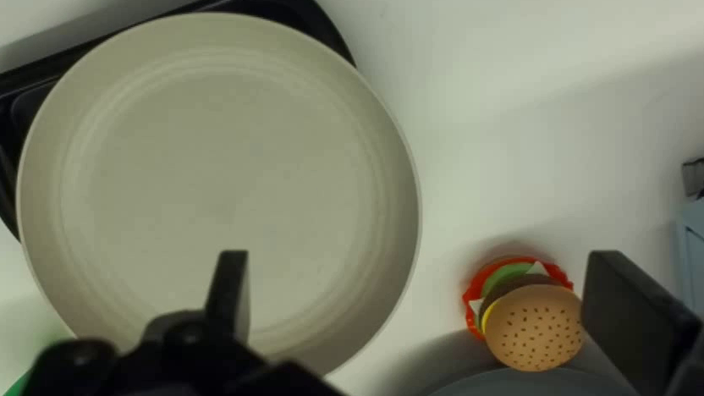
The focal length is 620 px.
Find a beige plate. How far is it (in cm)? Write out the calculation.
Pixel: (217, 145)
Endpoints: (20, 166), (419, 209)
Apparent size = √((419 - 20)² + (209 - 166)²) = 401 px
Actual size ≈ 24.7 cm
Distance from the camera = focal length × actual size / apparent size = 620 × 24.7 / 401 = 38.2 cm
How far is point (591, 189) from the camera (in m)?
0.436
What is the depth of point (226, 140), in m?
0.404
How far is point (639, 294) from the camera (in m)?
0.131
